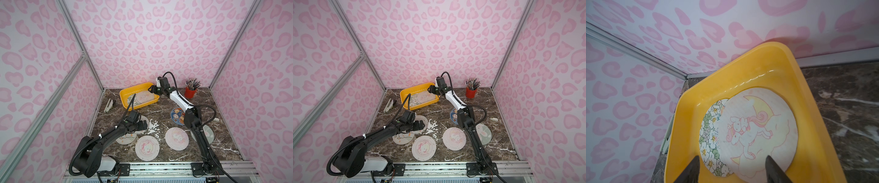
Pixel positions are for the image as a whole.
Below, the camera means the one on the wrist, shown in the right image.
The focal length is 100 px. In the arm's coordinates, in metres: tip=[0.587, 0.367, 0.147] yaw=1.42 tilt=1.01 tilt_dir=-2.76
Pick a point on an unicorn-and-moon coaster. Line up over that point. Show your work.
Unicorn-and-moon coaster: pixel (757, 131)
Going straight down, the gripper lands at: (774, 141)
Offset right in the image ~ -0.033 m
Offset up in the image ~ 0.016 m
Image right, in the arm's axes = (cos(yaw), sin(yaw)) = (cos(1.42), sin(1.42)) = (0.150, 0.989)
Image up, in the arm's axes = (-sin(yaw), cos(yaw)) = (-0.989, 0.150)
Move = offset right * image right + offset up * image up = -0.033 * (0.150, 0.989) + 0.016 * (-0.989, 0.150) = (-0.021, -0.030) m
Target = tip + move = (0.587, 0.367) + (-0.021, -0.030) = (0.566, 0.337) m
Length of the move = sqrt((-0.021)**2 + (-0.030)**2) = 0.037 m
Lined up already (within 0.02 m)? 0.037 >= 0.02, so no
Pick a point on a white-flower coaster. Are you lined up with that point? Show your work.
White-flower coaster: pixel (710, 139)
Going straight down, the gripper lands at: (774, 141)
Offset right in the image ~ -0.178 m
Offset up in the image ~ -0.004 m
Image right, in the arm's axes = (cos(yaw), sin(yaw)) = (cos(1.42), sin(1.42)) = (0.150, 0.989)
Image up, in the arm's axes = (-sin(yaw), cos(yaw)) = (-0.989, 0.150)
Move = offset right * image right + offset up * image up = -0.178 * (0.150, 0.989) + (-0.004) * (-0.989, 0.150) = (-0.023, -0.177) m
Target = tip + move = (0.587, 0.367) + (-0.023, -0.177) = (0.564, 0.190) m
Length of the move = sqrt((-0.023)**2 + (-0.177)**2) = 0.178 m
Lined up (within 0.02 m)? 0.178 >= 0.02, so no
